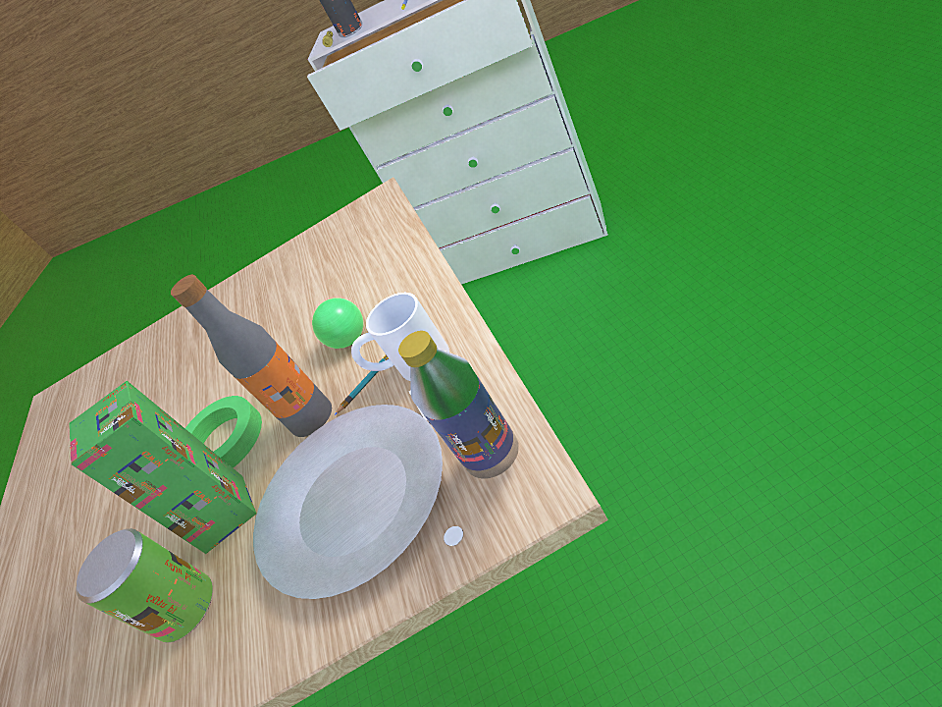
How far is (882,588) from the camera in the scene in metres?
1.082

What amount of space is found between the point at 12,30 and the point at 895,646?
4.067 metres

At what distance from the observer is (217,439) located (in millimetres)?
868

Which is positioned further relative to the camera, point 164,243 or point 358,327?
point 164,243

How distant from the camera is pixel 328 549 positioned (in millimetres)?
660

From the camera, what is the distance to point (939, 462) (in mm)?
1174

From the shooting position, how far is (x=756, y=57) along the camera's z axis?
7.501ft

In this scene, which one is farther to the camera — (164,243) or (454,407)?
(164,243)

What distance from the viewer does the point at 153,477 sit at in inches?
25.93

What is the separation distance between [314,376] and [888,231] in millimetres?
1417

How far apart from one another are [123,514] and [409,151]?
1.233 metres

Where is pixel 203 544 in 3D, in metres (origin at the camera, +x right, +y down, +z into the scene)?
(-0.296, 0.211, 0.726)

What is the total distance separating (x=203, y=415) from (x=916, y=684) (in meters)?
1.108

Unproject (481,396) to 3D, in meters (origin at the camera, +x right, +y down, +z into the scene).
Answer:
(0.009, 0.038, 0.587)

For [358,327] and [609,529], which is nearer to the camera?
[358,327]

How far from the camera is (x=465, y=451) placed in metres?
0.609

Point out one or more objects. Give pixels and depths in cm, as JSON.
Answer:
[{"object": "plate", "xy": [347, 502], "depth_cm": 69.1}, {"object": "mug", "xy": [390, 320], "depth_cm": 78.4}]

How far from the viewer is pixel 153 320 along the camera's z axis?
2.902 metres
